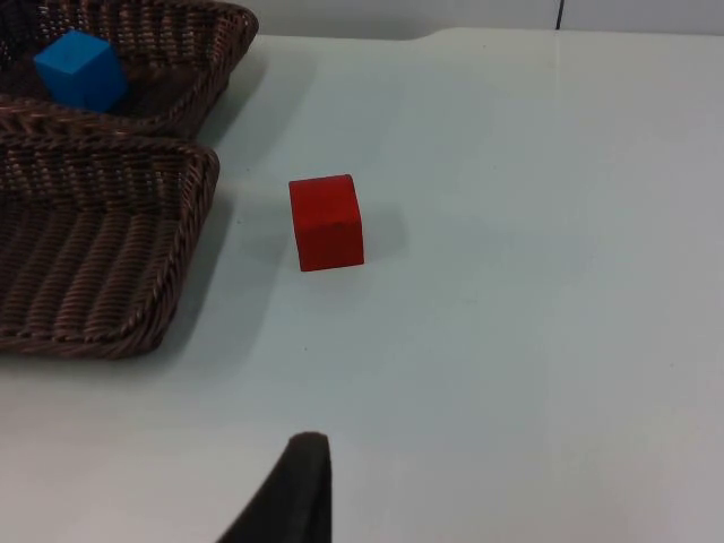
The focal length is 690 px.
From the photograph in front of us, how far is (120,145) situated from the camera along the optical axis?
0.525 meters

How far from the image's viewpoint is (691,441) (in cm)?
41.4

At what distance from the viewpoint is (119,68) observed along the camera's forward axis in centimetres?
62.4

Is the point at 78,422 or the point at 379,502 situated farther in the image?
the point at 78,422

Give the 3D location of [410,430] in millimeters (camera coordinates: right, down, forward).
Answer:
(31, 86, 427)

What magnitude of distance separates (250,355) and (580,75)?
427 mm

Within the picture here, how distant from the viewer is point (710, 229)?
52.6 centimetres

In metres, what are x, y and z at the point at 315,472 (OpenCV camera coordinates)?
(-0.006, 0.026, 0.097)

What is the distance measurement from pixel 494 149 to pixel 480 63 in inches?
5.25

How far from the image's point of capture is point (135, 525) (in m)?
0.397

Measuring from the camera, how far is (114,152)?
0.527 meters

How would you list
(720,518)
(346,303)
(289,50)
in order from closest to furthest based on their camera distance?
(720,518)
(346,303)
(289,50)

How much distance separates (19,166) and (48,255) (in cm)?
8.1

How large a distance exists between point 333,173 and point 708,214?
299 millimetres

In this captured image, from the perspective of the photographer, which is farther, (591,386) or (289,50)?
(289,50)

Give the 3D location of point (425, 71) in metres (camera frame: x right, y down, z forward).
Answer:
(0.064, -0.216, 0.681)

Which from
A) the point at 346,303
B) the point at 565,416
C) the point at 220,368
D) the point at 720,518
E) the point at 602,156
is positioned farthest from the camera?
the point at 602,156

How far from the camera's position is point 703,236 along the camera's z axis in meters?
0.521

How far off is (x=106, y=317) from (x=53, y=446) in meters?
0.093

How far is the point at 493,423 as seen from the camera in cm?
42.7

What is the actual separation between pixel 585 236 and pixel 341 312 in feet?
0.645

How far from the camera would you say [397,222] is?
54.6cm

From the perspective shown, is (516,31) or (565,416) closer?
(565,416)
